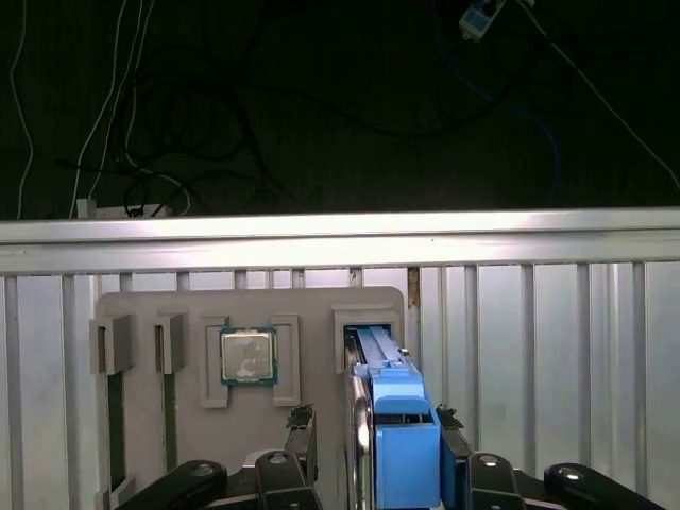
camera range to the processor chip at pixel (248, 356) (centimetres):
27.0
object width the processor chip at pixel (248, 356) (centimetres):
3.6
line length the processor chip at pixel (248, 356) to the grey holder tray at pixel (320, 320) (centimetres):
5.2
the disk at pixel (402, 424) distance from viewpoint (centimetres):
13.0
